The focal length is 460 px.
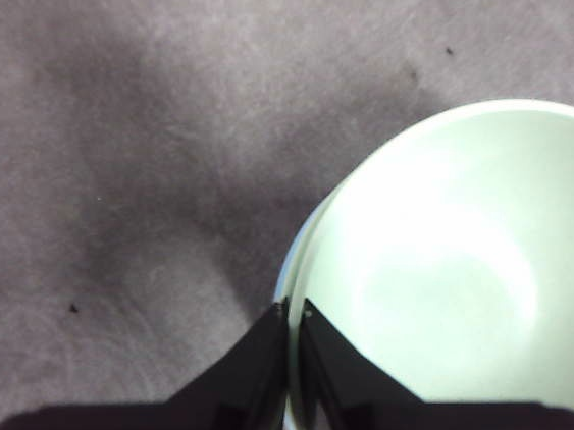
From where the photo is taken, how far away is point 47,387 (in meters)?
0.19

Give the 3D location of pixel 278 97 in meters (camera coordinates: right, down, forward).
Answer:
(-0.004, -0.058, 0.229)

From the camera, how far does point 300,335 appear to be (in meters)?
0.11

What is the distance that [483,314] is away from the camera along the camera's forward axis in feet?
0.57

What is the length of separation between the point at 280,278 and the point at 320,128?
7.8cm

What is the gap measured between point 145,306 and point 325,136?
4.56 inches

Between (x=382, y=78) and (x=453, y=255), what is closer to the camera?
(x=453, y=255)

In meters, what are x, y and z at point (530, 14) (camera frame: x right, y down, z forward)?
(0.135, -0.111, 0.258)

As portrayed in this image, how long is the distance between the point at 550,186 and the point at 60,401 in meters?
0.20

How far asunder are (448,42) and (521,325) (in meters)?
0.15

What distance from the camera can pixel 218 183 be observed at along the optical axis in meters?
0.22

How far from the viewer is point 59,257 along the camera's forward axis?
0.20m

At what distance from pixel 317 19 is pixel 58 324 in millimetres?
189

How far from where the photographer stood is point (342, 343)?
0.332 feet

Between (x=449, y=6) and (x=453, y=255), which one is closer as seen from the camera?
(x=453, y=255)

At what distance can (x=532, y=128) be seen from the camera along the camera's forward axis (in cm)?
14.1

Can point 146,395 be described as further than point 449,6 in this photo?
No

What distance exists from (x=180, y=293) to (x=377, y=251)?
91 mm

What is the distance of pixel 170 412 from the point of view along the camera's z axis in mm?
56

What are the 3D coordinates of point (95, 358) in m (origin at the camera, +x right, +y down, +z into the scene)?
(-0.080, 0.060, 0.195)

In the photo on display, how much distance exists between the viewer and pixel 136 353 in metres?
0.20

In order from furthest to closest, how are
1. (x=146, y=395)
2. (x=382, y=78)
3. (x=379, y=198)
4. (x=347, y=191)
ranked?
(x=382, y=78), (x=146, y=395), (x=379, y=198), (x=347, y=191)

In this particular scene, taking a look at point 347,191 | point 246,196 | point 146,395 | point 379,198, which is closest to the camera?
point 347,191
